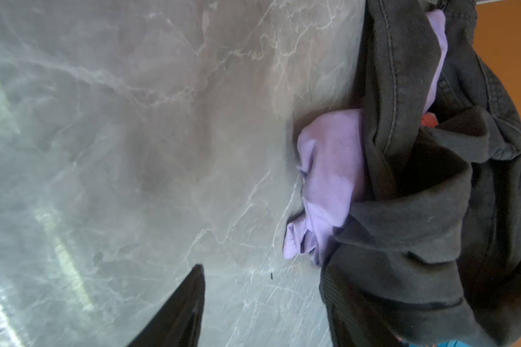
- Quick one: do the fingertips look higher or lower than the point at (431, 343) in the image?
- In the image, the fingertips appear higher than the point at (431, 343).
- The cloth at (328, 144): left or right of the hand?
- Right, that's it.
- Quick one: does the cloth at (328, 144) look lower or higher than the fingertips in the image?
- In the image, the cloth at (328, 144) appears higher than the fingertips.
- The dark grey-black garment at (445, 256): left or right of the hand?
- Right, that's it.
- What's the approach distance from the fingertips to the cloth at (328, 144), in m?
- About 0.080 metres, forward only.
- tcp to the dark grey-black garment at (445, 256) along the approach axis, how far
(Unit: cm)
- I'd say 2.5 centimetres.
